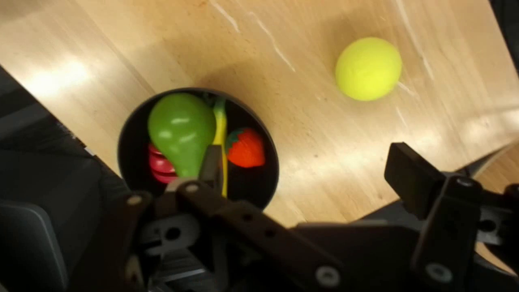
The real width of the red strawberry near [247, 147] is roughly 39 millimetres.
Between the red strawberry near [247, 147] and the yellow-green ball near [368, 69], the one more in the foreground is the yellow-green ball.
